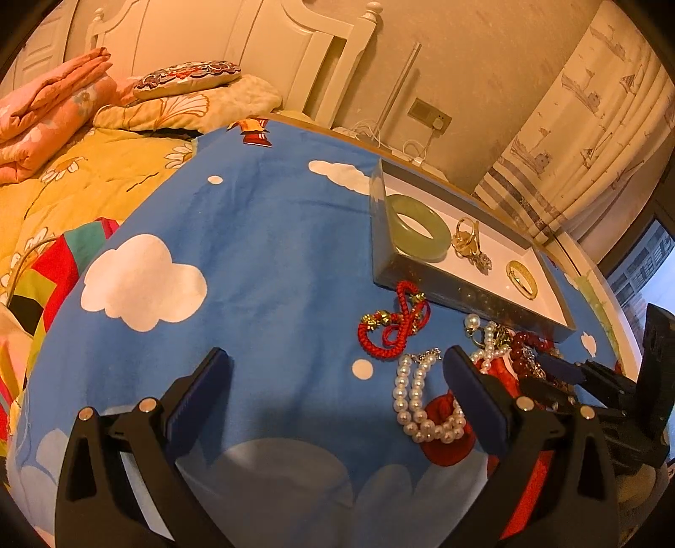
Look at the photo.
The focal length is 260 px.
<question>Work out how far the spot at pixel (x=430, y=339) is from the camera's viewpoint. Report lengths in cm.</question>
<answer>approximately 17.0 centimeters</answer>
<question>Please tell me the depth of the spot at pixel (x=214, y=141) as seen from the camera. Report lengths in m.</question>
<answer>approximately 0.242 meters</answer>
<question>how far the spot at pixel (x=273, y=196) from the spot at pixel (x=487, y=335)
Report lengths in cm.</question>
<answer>approximately 21.0 centimeters</answer>
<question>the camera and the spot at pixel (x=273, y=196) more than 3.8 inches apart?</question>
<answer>yes</answer>
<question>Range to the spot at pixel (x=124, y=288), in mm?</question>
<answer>approximately 105 millimeters</answer>
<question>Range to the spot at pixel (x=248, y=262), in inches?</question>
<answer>approximately 6.1 inches</answer>
